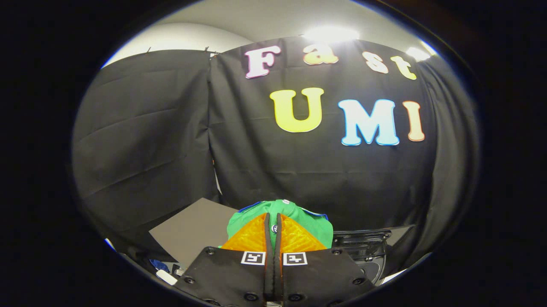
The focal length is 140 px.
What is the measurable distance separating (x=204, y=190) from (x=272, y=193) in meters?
0.512

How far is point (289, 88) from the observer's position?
744mm

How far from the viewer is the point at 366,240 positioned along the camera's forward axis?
230mm

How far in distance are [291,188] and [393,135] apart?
2.523ft

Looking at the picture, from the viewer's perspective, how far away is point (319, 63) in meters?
0.642

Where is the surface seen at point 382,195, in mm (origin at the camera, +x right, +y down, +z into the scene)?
(693, 306, 670)

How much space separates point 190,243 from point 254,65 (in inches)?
43.64

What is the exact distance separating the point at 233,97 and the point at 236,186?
2.355ft

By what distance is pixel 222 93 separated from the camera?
816 mm

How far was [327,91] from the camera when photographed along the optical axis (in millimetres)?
685

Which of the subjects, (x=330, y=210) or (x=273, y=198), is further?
(x=273, y=198)

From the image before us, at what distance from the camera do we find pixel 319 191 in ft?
2.681

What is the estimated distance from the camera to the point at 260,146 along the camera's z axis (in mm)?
870

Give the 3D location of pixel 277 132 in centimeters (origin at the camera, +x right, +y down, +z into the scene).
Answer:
(-0.2, -16.2, 82.7)

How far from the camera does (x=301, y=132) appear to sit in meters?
0.796

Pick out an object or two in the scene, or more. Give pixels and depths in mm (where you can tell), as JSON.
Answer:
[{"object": "wall", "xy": [299, 179], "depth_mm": 852}, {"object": "green garment", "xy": [316, 225]}, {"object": "washer", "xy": [363, 247]}]

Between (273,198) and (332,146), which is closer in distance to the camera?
(332,146)
